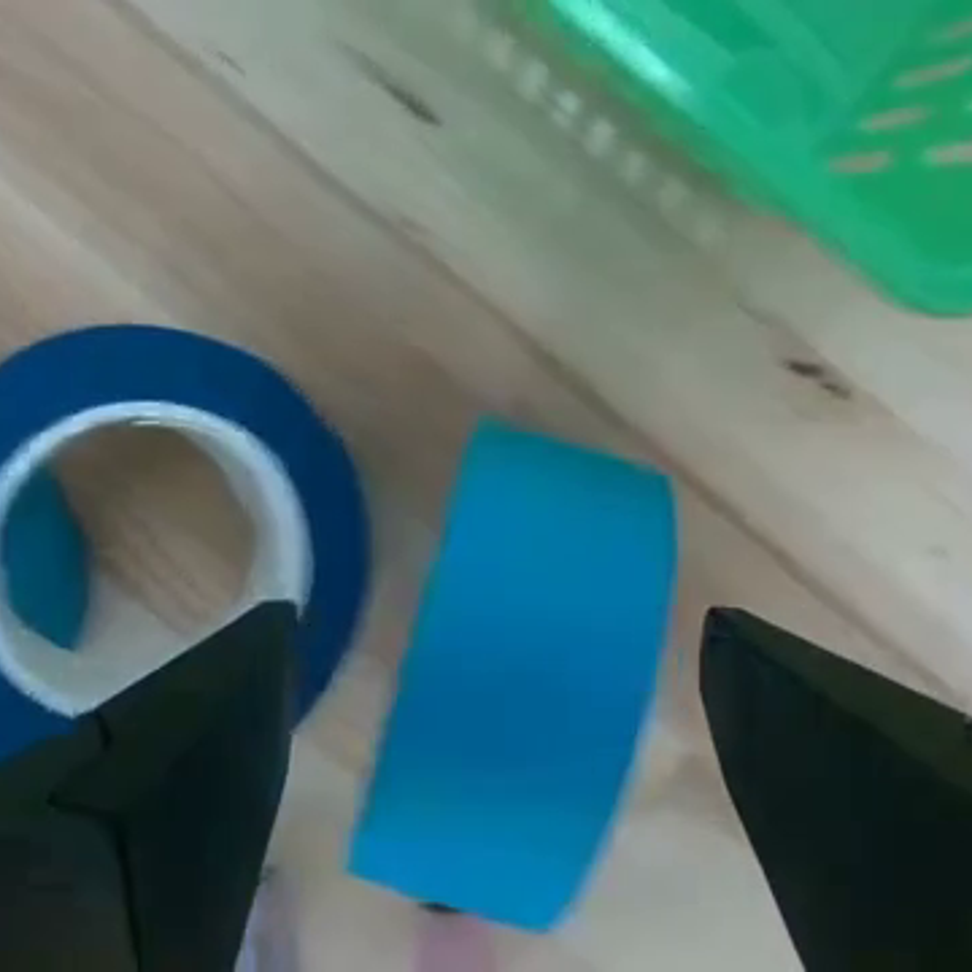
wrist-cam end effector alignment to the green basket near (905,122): 5.1 cm to the right, 6.1 cm up
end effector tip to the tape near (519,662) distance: 0.9 cm
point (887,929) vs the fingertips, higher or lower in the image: lower
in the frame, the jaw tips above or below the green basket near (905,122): below
